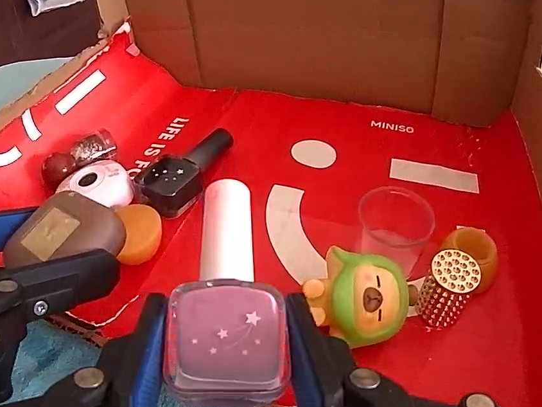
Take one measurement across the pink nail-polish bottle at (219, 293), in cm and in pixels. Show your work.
True span ~ 3.2 cm
Endpoints: (172, 292), (282, 295)
Span in the image = sqrt((282 - 172)**2 + (295 - 292)**2) = 110 px
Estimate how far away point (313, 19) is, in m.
0.281
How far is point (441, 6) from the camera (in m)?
0.228
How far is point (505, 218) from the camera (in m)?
0.202
